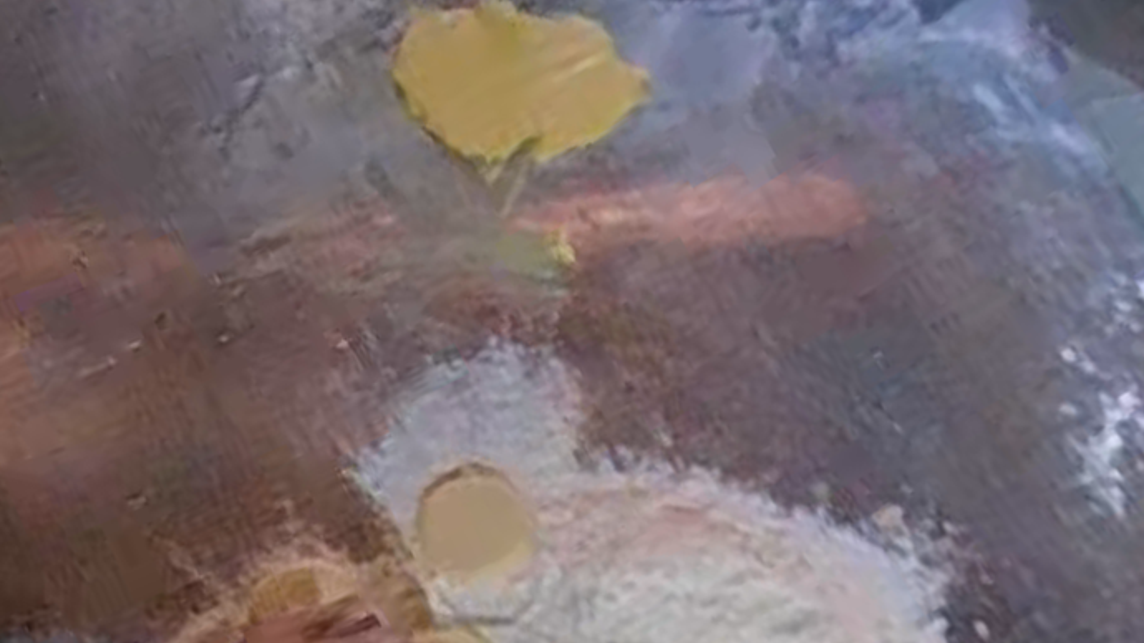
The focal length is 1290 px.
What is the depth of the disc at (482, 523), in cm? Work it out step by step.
Edge pixels: (412, 526), (537, 526)
Physical size ~ 5.4 cm
Size in pixels = 537 - 412 = 125 px
Distance from the camera = focal length * physical size / size in pixels = 1290 * 5.4 / 125 = 55.7 cm
